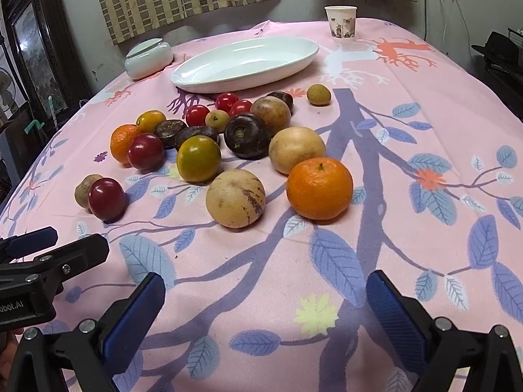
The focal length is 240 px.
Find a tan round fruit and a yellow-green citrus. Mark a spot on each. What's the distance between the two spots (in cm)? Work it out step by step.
Tan round fruit: pixel (235, 198), depth ≈ 15.0 cm
Yellow-green citrus: pixel (198, 159), depth ≈ 18.6 cm
Difference across the image ≈ 4.8 cm
Depth difference = 18.6 - 15.0 = 3.6 cm
Distance = sqrt(difference across the image^2 + depth difference^2) = sqrt(4.8^2 + 3.6^2) = 6.0 cm
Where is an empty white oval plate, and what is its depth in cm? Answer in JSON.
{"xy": [244, 63], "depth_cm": 38.7}
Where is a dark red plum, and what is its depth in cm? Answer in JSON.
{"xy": [107, 199], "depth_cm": 18.2}
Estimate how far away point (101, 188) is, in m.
0.181
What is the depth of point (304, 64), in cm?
29.2
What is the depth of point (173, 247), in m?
0.163
